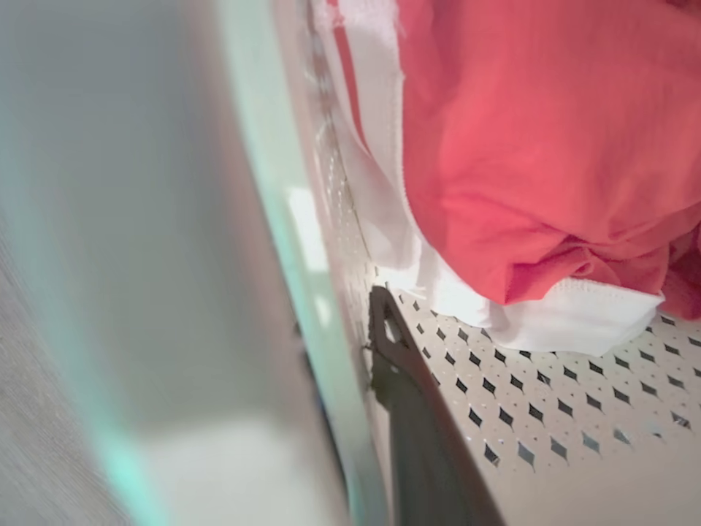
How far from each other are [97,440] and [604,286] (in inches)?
21.40

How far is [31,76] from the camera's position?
275 millimetres

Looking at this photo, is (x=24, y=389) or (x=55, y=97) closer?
(x=55, y=97)

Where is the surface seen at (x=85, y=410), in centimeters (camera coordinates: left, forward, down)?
(30.9, 41.9, 17.3)

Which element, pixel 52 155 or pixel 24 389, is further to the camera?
pixel 24 389

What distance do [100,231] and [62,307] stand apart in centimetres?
10.5

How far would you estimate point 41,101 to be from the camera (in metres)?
0.283

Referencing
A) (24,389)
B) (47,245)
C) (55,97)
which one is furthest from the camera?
(24,389)

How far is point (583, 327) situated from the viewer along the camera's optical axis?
5.98 inches

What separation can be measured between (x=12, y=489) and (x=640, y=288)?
0.709m

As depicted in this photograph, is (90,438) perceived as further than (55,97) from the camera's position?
Yes

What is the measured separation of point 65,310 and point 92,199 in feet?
0.426

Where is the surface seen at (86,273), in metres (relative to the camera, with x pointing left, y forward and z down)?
(0.252, 0.343, 0.010)

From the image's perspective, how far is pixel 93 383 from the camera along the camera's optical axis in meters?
0.400

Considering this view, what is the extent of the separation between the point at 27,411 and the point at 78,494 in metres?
0.145

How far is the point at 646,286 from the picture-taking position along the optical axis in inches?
5.79

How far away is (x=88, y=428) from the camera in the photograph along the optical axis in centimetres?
42.9

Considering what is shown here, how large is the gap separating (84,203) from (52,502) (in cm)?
43.7

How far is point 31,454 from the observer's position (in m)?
0.439

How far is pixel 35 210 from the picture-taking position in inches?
12.69

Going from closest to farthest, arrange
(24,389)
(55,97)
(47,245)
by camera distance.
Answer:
(55,97) < (47,245) < (24,389)

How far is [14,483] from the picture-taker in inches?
17.94

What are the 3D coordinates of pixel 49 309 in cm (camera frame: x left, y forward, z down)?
(30.6, 36.4, 4.7)
